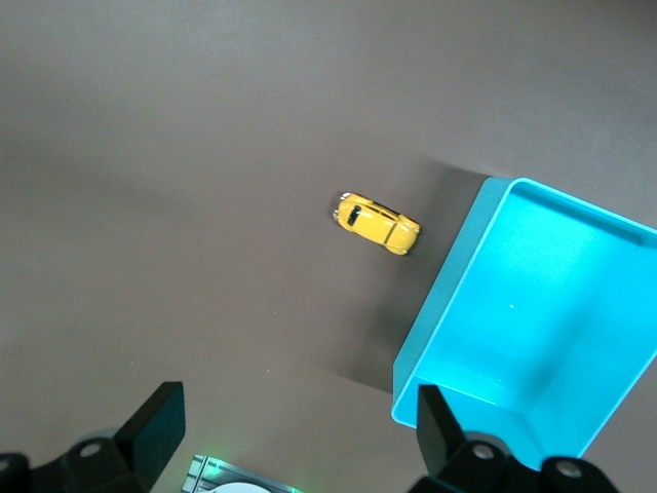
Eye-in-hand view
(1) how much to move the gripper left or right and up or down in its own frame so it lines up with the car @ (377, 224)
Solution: right by 0.071 metres; up by 0.051 metres
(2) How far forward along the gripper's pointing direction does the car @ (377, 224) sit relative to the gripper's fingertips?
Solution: 0.334 metres
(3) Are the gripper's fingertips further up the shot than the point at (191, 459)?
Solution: yes
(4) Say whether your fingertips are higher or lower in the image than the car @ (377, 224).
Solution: lower
